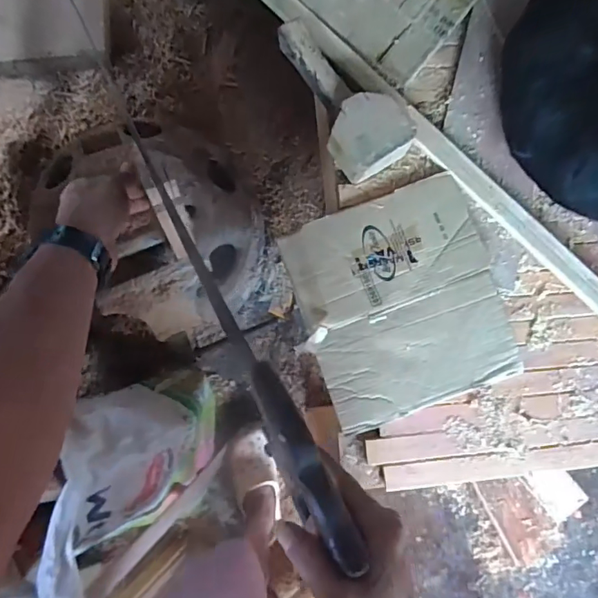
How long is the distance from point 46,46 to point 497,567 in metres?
1.839

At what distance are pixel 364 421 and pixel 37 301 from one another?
1.962 ft

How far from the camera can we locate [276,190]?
1.324 meters

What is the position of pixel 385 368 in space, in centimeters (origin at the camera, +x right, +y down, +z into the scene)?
(15.3, 12.4, 83.9)

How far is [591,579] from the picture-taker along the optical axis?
1.280 metres

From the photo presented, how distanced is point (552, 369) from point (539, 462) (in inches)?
6.69

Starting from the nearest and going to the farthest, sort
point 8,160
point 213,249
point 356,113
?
point 356,113 → point 213,249 → point 8,160

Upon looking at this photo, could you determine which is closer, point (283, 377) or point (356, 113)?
point (356, 113)

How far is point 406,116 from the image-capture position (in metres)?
0.843

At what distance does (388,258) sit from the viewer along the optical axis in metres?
0.859

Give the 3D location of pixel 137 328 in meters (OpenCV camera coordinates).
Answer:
(-0.363, 0.066, 1.066)

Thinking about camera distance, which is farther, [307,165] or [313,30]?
[307,165]

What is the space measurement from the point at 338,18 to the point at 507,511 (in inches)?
48.49

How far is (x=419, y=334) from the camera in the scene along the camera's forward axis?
0.849 metres

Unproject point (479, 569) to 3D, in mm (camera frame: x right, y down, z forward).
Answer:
(481, 721, 1262)

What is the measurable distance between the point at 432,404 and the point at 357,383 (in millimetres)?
138

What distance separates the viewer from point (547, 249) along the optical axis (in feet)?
2.902

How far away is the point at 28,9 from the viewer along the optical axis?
1.280 m

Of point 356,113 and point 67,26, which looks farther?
point 67,26

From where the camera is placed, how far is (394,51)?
925 mm

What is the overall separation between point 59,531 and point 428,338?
2.051 ft

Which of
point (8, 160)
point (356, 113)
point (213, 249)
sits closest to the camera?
point (356, 113)

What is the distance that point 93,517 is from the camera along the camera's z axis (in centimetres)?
64.6
